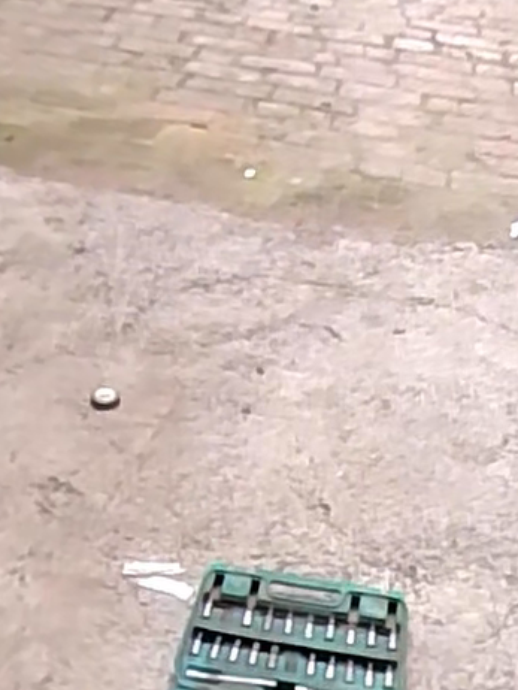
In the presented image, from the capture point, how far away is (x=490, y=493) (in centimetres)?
137.5

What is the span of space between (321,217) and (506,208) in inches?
17.49

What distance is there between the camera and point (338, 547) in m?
1.26

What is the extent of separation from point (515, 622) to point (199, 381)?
63.5 cm

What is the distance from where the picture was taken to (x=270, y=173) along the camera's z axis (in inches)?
89.88

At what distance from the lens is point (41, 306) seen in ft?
5.63

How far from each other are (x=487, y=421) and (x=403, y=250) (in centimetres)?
60.3

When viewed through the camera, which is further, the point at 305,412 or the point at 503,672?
the point at 305,412

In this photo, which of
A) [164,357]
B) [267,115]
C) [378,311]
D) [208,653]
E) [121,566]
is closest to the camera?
[208,653]

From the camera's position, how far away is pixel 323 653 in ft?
3.53

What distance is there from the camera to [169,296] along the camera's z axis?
1.75 m

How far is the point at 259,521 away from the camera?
129.5cm

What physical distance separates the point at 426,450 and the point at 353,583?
33.3cm

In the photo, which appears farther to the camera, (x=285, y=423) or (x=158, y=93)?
(x=158, y=93)

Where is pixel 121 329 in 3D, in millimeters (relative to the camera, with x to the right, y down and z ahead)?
(-232, -25, 1661)

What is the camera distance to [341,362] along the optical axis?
5.377 feet

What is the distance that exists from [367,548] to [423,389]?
1.325 feet

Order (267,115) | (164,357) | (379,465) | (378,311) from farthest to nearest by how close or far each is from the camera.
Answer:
1. (267,115)
2. (378,311)
3. (164,357)
4. (379,465)

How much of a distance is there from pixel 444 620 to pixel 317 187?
129.5 cm

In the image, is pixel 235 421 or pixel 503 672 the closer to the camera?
pixel 503 672

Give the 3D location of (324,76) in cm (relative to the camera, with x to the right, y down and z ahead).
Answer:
(18.9, -76.1, 282.7)

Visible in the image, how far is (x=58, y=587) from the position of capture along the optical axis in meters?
1.18

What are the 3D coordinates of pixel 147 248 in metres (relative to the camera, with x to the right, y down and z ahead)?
(-0.218, -0.187, 1.933)
